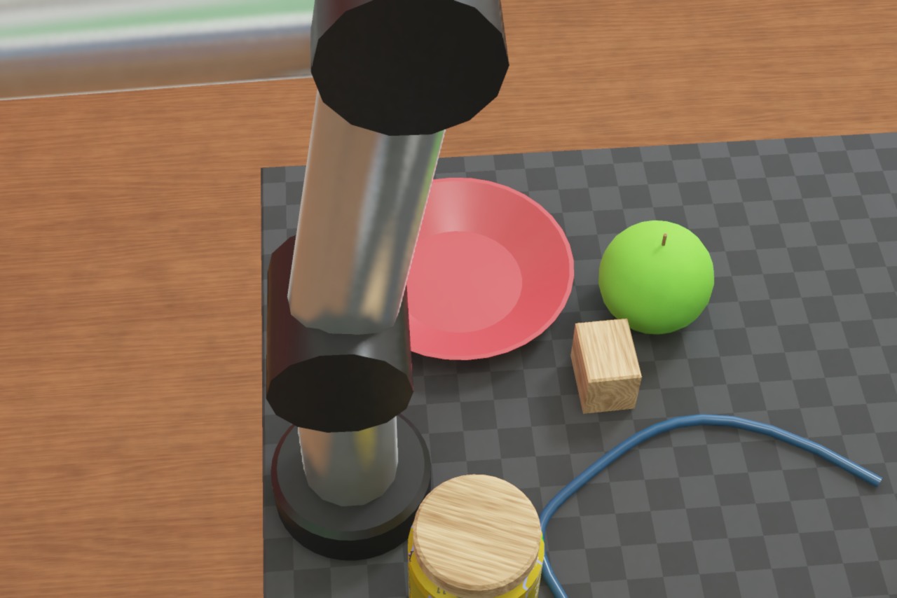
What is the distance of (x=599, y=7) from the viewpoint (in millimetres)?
2432

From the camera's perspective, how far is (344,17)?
0.491 metres

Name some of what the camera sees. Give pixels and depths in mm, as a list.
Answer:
- block (605, 365): 870 mm
- jar (475, 542): 719 mm

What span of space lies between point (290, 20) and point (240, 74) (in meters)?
0.039

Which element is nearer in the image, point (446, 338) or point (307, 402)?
point (307, 402)

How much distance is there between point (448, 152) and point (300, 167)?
1216 millimetres

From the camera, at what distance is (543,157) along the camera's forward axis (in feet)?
3.376

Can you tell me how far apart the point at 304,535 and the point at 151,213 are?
1.401 metres

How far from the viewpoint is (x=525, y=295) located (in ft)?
3.101

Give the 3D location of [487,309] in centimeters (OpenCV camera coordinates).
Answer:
(2.7, 0.7, 94.0)

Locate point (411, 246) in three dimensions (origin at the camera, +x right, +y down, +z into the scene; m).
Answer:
(-0.017, -0.025, 0.638)

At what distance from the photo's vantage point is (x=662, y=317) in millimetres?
891

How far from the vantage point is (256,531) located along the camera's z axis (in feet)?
5.968

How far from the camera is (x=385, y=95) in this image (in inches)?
20.65

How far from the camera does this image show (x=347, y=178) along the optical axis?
0.585m

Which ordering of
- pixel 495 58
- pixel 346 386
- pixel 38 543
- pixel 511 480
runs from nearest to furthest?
pixel 495 58 → pixel 346 386 → pixel 511 480 → pixel 38 543

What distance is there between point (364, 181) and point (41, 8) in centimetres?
14.8

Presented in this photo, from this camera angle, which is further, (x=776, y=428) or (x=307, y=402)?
(x=776, y=428)
